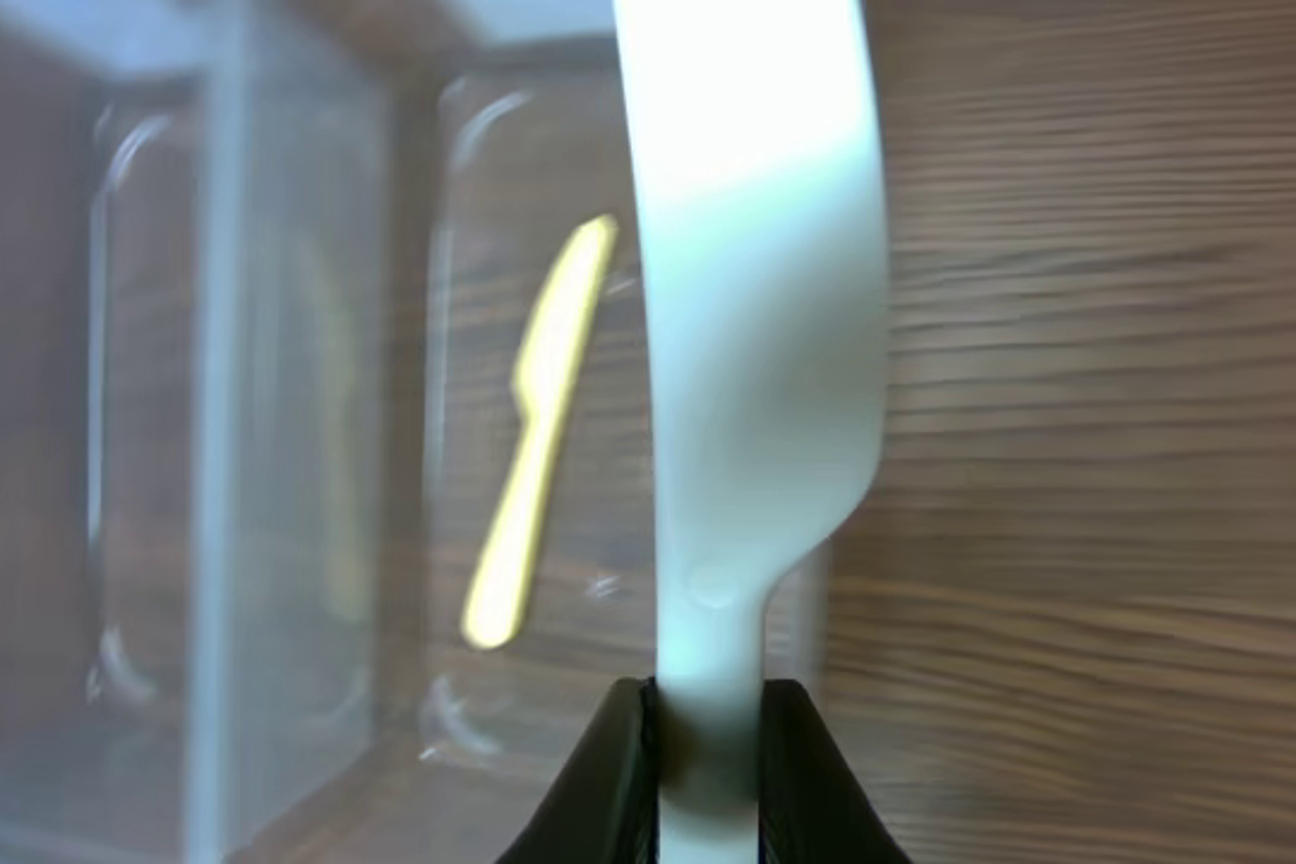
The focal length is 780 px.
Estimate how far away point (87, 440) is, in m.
0.38
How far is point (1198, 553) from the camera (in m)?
0.26
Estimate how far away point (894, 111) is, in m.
0.28
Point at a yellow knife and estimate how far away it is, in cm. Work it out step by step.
Location: (546, 375)
Edge pixels: (480, 648), (583, 224)
Apparent size = √((583 - 480)² + (648 - 224)²) = 436 px
Actual size ≈ 18.0 cm
Depth = focal length · actual size / apparent size = 780 · 18.0 / 436 = 32.2 cm
